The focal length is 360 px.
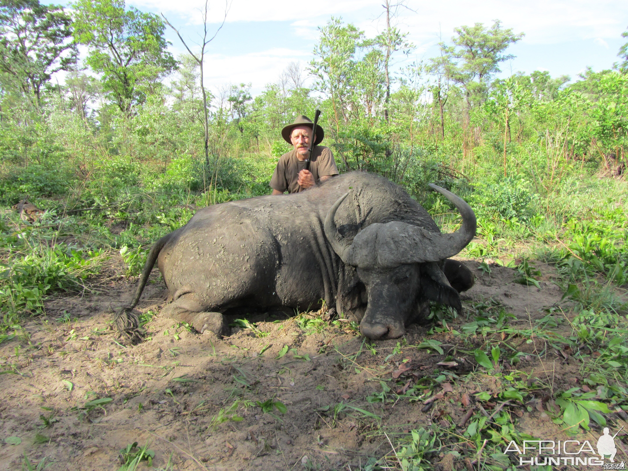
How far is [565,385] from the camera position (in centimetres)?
226

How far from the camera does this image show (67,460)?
1891mm

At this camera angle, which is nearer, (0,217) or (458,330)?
(458,330)

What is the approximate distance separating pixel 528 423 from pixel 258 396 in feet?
5.32

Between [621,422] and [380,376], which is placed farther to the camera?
[380,376]

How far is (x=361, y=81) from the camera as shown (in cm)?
830

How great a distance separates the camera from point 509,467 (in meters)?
1.77

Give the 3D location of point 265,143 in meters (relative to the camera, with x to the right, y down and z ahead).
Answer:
(-2.66, -5.07, 20.08)

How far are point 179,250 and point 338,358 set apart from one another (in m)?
1.85

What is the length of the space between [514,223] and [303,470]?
519cm

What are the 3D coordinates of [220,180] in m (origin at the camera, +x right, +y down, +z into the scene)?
(-2.09, -1.23, 8.18)

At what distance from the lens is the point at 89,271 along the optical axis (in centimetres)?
427

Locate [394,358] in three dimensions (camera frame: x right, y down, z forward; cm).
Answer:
(60, 92, 273)

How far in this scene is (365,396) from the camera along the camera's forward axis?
94.0 inches

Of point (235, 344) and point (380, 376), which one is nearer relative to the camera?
point (380, 376)

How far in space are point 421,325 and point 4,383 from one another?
3.17 metres

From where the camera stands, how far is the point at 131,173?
26.5 feet

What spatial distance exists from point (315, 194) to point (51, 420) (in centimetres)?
297

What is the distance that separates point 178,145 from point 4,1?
24.7 meters

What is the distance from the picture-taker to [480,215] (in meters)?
5.99

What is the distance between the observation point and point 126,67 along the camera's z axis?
24062 millimetres

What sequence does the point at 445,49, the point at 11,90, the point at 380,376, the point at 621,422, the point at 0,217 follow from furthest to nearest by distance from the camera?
the point at 445,49
the point at 11,90
the point at 0,217
the point at 380,376
the point at 621,422

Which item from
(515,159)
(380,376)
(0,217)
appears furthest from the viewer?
(515,159)
